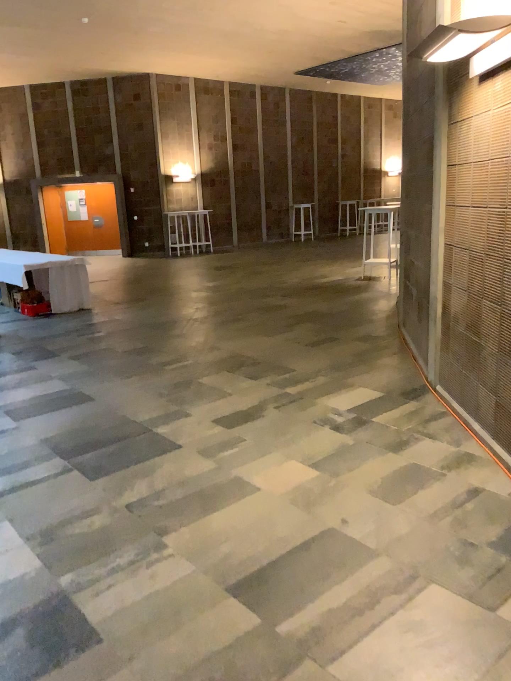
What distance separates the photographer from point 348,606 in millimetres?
2018

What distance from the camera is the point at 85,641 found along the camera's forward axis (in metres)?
1.92

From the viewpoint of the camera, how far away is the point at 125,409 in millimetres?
4016

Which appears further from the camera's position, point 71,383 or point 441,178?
point 71,383

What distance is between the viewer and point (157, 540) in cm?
247

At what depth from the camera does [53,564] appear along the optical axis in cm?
235

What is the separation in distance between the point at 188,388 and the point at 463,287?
2.13 m

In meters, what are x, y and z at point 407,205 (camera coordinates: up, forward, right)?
(1.09, 4.83, 1.30)

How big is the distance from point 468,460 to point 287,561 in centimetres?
130

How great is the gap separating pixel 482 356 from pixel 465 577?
1.37 m

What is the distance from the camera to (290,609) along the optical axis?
2.02 metres

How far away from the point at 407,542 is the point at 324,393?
1.86 metres

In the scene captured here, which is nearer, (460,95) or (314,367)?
(460,95)

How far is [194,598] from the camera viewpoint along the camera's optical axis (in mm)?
2100

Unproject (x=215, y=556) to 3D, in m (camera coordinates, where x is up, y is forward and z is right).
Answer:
(-0.92, 2.35, -0.16)

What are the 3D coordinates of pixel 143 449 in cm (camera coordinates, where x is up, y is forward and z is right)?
(-69, 337, -66)

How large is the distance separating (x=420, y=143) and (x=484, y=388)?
2.18m

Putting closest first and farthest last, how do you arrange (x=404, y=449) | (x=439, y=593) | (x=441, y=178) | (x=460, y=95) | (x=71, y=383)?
(x=439, y=593)
(x=404, y=449)
(x=460, y=95)
(x=441, y=178)
(x=71, y=383)

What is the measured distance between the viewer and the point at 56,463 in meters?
3.25

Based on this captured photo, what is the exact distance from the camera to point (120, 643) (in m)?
1.91

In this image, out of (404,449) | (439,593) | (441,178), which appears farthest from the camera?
(441,178)

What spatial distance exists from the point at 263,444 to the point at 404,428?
2.91ft
